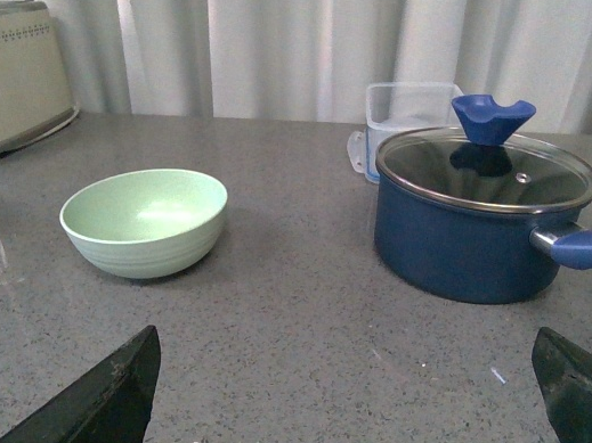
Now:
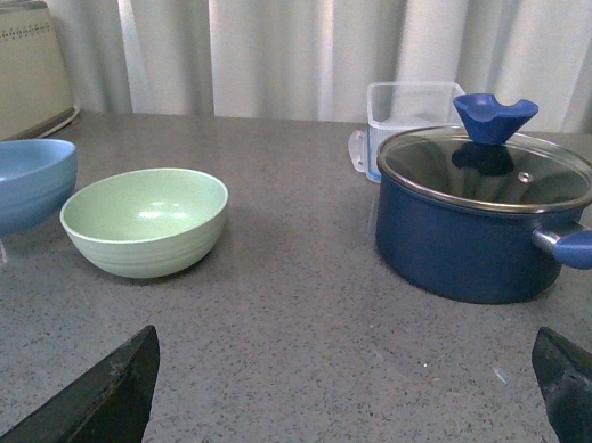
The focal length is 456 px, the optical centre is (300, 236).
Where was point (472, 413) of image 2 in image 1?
[470, 413]
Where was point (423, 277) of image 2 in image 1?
[422, 277]
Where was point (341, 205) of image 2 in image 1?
[340, 206]
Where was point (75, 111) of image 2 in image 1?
[75, 111]
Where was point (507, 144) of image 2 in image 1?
[505, 144]
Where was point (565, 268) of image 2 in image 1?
[562, 268]
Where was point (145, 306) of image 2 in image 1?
[144, 307]
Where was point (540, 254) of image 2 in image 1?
[537, 255]
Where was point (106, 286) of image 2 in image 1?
[106, 286]
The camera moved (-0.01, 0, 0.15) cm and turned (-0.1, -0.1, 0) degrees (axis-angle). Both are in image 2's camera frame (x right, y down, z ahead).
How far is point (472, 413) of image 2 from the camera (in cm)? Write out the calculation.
Same point in image 1: (470, 413)
Lens distortion: small
Without the rotation = (470, 413) rotated by (0.1, 0.1, 0) degrees = (471, 412)
Parallax in x = 471 - 472 = -1 px, too small to triangulate
Depth: about 26.8 cm
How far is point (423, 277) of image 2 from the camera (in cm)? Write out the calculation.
Same point in image 1: (422, 277)
Lens distortion: small
Without the rotation = (422, 277) rotated by (0.1, 0.1, 0) degrees = (423, 276)
Parallax in y = 276 - 277 = -1 px, too small to triangulate
Depth: about 36.3 cm
